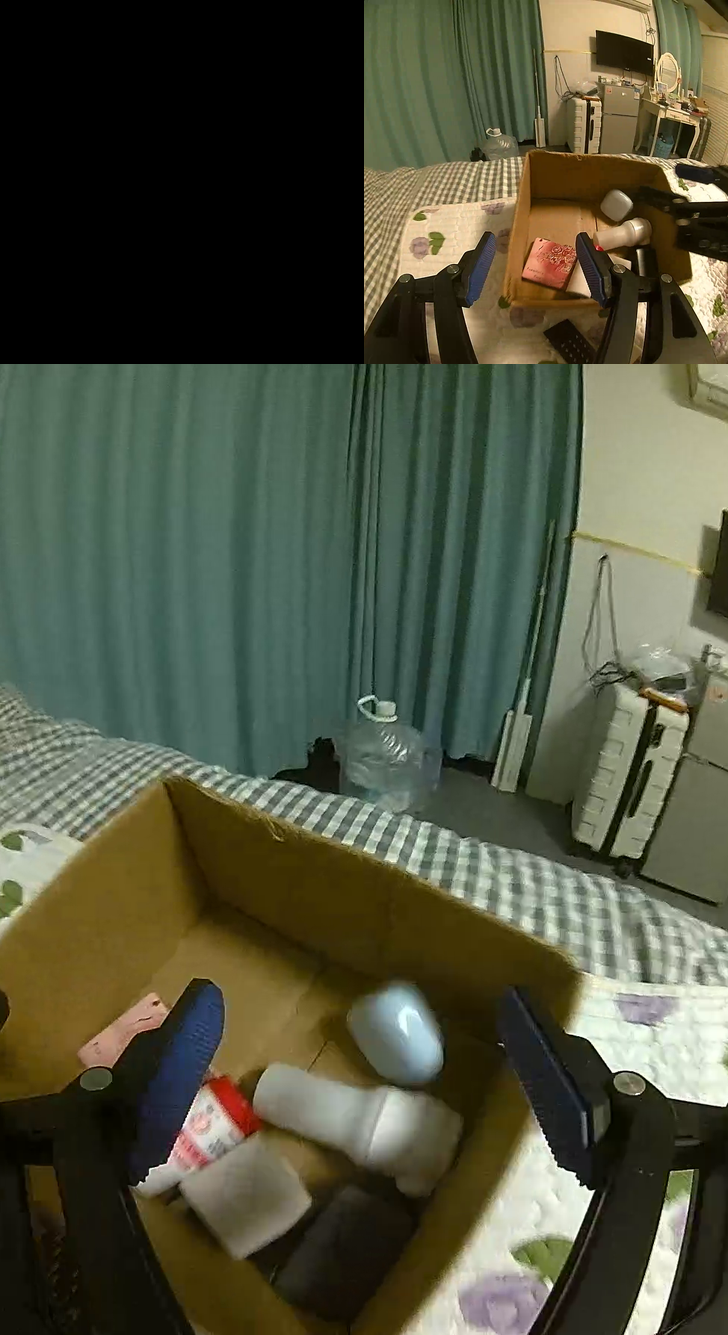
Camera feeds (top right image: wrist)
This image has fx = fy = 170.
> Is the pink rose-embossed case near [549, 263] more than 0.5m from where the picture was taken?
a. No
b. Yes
a
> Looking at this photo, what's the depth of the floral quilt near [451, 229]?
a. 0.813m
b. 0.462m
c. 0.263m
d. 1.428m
c
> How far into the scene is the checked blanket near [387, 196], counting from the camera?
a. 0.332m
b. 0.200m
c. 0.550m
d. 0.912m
a
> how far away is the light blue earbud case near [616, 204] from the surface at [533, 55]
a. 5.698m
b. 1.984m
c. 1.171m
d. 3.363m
b
